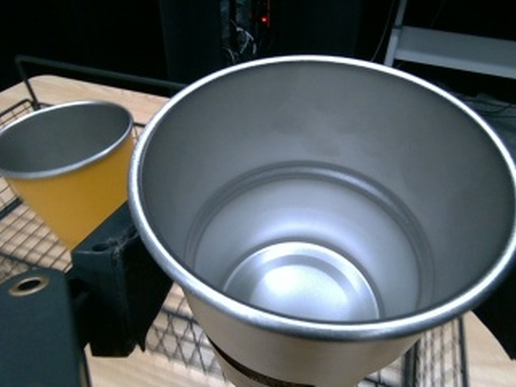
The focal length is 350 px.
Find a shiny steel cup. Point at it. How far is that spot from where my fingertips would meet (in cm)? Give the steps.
Where the fingertips would meet: at (306, 213), depth ≈ 11.2 cm
Shiny steel cup: at (58, 153), depth ≈ 25.4 cm
Ahead = object depth − fingertip depth = 25.4 − 11.2 = 14.2 cm
Right of the fingertips ≈ -16.9 cm
Down from the fingertips ≈ -3.5 cm
Total distance = √(ahead² + right² + down²) = √(14.2² + (-16.9)² + (-3.5)²) = 22.3 cm
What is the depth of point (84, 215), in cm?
21.6
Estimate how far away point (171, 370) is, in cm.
22.2
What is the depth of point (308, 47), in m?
1.703
